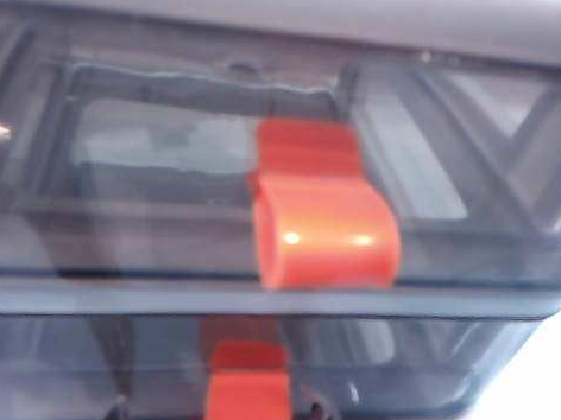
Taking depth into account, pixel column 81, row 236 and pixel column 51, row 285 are 0.6 inches apart.
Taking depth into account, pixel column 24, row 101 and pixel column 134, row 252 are 1.3 inches apart.
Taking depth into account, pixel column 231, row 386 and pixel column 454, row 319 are 2.1 inches apart.
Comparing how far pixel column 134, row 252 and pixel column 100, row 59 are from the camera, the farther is pixel column 134, row 252.
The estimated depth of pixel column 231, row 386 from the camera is 4.8 inches.
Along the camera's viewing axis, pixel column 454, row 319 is 5.0 inches out.
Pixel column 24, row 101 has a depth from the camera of 3.3 inches.
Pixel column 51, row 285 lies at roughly 4.2 inches from the camera.
